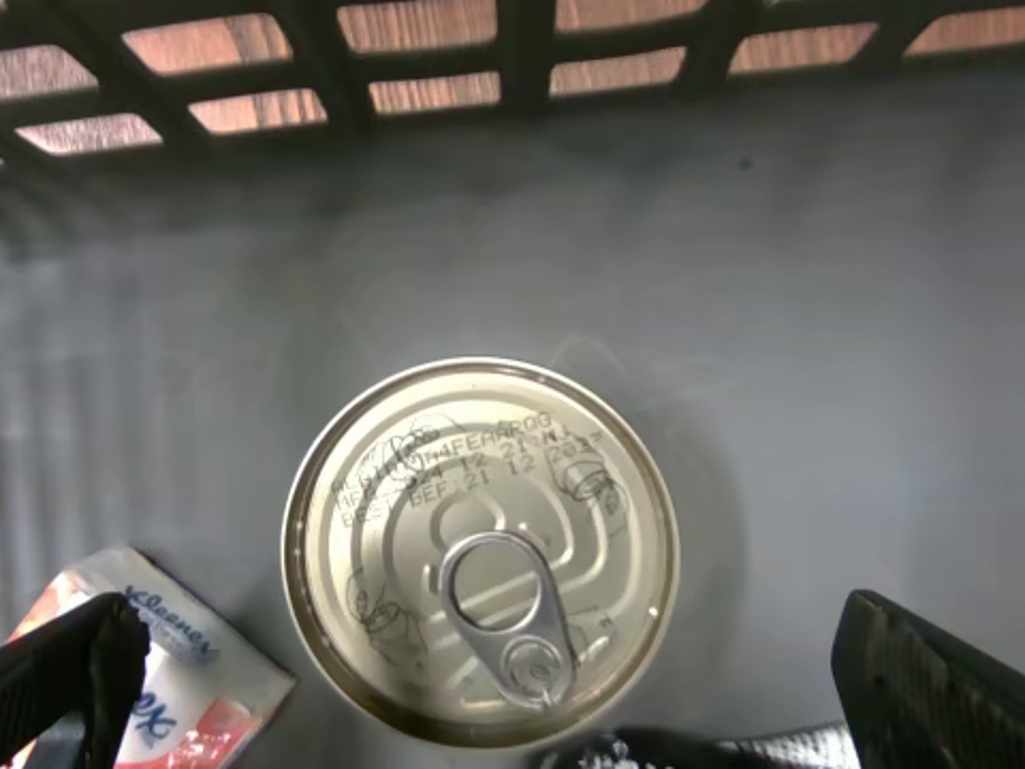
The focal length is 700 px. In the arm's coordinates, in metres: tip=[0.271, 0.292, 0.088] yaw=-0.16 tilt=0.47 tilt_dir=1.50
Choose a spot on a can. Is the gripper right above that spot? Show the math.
Can: pixel (481, 535)
Where the gripper would land: (492, 563)
Gap right in the picture ≈ -0.002 m
Gap up in the picture ≈ 0.006 m
Picture right, in the arm's axes = (cos(yaw), sin(yaw)) = (cos(-0.16), sin(-0.16)) = (0.987, -0.159)
Picture up, in the arm's axes = (-sin(yaw), cos(yaw)) = (0.159, 0.987)
Move = gap right × picture right + gap up × picture up = -0.002 × (0.987, -0.159) + 0.006 × (0.159, 0.987) = (-0.001, 0.006) m
Target = tip + move = (0.271, 0.292) + (-0.001, 0.006) = (0.270, 0.298) m
Distance to move = √((-0.001)² + 0.006²) = 0.006 m
Lined up (within 0.02 m)? 0.006 < 0.02, so yes
